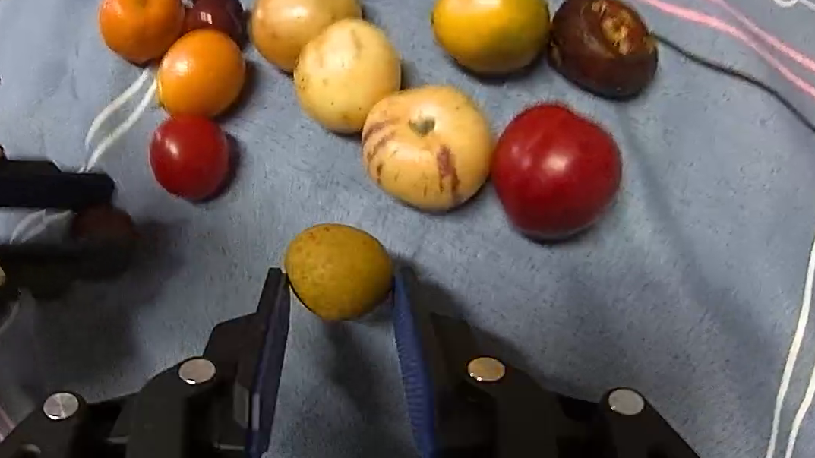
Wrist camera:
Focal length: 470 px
How far does the camera sit from the big red tomato?
(1) 5.3 centimeters
(2) 11.6 centimeters
2
Depth check: which is nearer the camera, the striped pale fruit @ x=425, y=146 or the small yellow-brown fruit @ x=339, y=270?
(1) the small yellow-brown fruit
(2) the striped pale fruit
1
So how far is the wrinkled dark brown fruit @ x=601, y=43 from the striped pale fruit @ x=425, y=146?
(1) 14.7 centimeters
(2) 7.3 centimeters
2
Hey, how wide's the striped pale fruit @ x=425, y=146?
(1) 4.0 centimeters
(2) 2.2 centimeters
1
With the gripper opened to 4 centimeters, will the small yellow-brown fruit @ x=339, y=270 fit between the fingers?
(1) No
(2) Yes
2
